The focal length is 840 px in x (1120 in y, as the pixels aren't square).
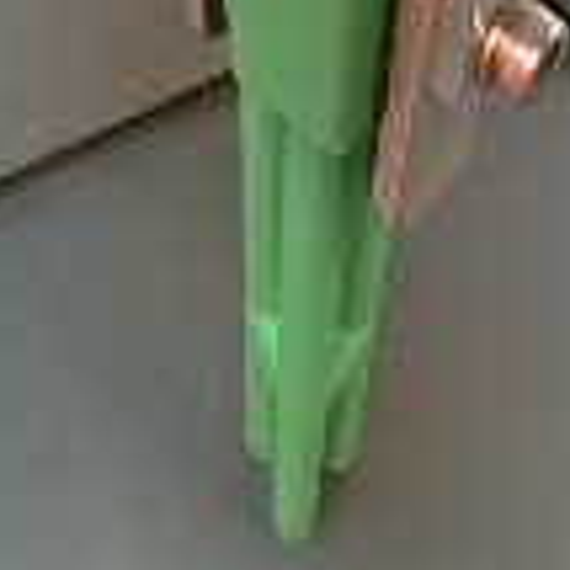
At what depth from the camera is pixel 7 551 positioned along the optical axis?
0.226 metres

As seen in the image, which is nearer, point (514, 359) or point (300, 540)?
point (300, 540)

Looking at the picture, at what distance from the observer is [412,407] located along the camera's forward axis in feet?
0.809

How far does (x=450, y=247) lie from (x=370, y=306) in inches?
3.92

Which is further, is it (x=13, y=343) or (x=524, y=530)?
(x=13, y=343)

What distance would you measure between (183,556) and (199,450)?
0.080 ft

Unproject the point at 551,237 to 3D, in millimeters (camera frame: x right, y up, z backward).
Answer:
(88, 12, -277)

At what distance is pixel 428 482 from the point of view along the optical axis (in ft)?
0.773

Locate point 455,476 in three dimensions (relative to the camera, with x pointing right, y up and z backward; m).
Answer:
(0.048, -0.040, -0.236)

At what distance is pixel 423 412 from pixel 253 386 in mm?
62

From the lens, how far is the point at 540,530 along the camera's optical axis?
9.00 inches

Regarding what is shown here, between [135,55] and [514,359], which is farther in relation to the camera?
[135,55]

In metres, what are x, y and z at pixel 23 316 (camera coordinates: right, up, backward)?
(-0.082, -0.007, -0.262)

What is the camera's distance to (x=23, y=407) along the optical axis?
0.809ft

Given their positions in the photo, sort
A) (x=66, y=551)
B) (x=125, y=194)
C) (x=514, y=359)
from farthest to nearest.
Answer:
(x=125, y=194) → (x=514, y=359) → (x=66, y=551)

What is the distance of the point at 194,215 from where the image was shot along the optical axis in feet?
0.922

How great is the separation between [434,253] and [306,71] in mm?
158

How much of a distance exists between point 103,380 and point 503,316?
0.124 m

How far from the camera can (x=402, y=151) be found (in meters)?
0.129

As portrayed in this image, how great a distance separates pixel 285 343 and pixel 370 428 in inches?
3.29

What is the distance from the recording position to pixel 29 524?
22.9cm

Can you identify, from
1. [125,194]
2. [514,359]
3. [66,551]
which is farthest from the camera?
[125,194]

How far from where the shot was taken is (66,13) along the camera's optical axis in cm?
28.2
